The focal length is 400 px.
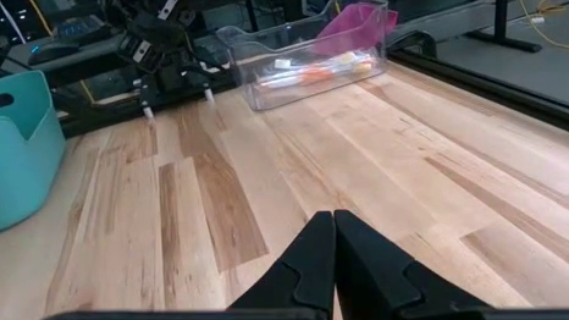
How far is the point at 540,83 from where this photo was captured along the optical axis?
231.2cm

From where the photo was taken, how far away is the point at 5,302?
13.70 inches

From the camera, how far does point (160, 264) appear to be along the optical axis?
13.62 inches

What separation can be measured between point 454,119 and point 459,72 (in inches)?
4.68

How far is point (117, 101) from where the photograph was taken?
731 mm

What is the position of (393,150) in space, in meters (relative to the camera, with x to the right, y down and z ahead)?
(0.119, -0.010, 0.425)

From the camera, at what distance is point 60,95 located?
0.654 m

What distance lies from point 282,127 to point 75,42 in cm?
82.8

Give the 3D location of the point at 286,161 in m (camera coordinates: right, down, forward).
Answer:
(0.003, 0.002, 0.455)

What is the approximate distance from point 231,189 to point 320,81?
26.7 centimetres

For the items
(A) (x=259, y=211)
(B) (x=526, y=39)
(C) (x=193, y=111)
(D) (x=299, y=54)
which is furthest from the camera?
(B) (x=526, y=39)

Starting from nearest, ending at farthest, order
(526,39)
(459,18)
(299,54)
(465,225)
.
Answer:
1. (465,225)
2. (299,54)
3. (526,39)
4. (459,18)

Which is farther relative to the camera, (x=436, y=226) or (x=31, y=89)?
(x=31, y=89)

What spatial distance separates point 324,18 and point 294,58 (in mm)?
198

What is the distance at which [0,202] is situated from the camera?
1.434ft

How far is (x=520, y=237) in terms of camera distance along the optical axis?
284 mm

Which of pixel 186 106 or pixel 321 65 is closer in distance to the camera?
pixel 321 65

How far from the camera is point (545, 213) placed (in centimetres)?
29.9

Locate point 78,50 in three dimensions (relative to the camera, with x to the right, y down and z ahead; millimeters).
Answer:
(-532, -284, 1040)

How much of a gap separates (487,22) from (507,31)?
418mm

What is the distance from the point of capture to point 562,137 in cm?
38.1

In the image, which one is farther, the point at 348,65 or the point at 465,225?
the point at 348,65

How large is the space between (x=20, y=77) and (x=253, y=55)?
353 millimetres
